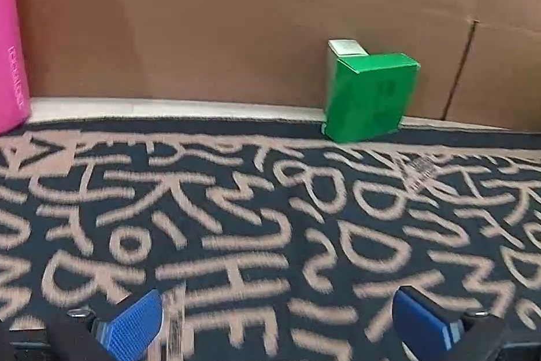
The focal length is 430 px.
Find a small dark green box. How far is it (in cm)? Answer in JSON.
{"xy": [369, 96], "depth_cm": 28.4}
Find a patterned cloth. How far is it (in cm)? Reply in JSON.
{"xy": [236, 224], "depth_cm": 23.0}
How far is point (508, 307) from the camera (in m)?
0.201
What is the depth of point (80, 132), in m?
0.278
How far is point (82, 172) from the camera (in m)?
0.246
